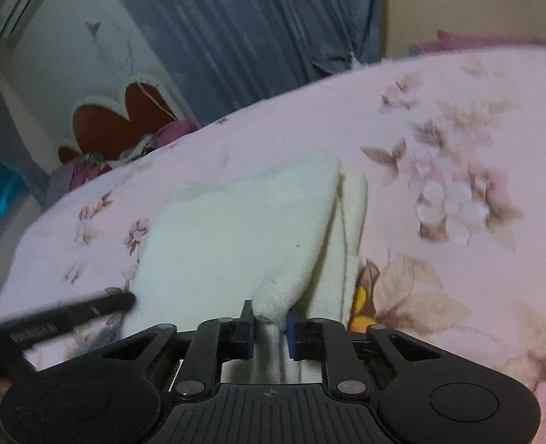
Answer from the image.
Prompt: Which one's further back, the spot at pixel (152,202) or the spot at pixel (112,125)?
Response: The spot at pixel (112,125).

Prompt: Find the distance between the spot at pixel (112,125) and the spot at pixel (377,55). Measure in cm.
Response: 178.6 cm.

Prompt: The spot at pixel (408,344) and the spot at pixel (370,72): which one is nearer to the camera?
Response: The spot at pixel (408,344).

Prompt: Which sits closer to the camera, the spot at pixel (324,61) or the spot at pixel (311,296), in this frame?
Response: The spot at pixel (311,296).

Prompt: I need the actual distance from the spot at pixel (311,296) to the spot at pixel (408,344), not the on-screen one. Measure in cm.
Response: 7.4 cm.

Prompt: What depth would a depth sensor at the camera report for the spot at pixel (377,55) (cm)?
Response: 112.3 cm.

Prompt: If I drew a straight line from the spot at pixel (152,202) to the spot at pixel (370,72), how long would it be (cm)?
Response: 39.3 cm.

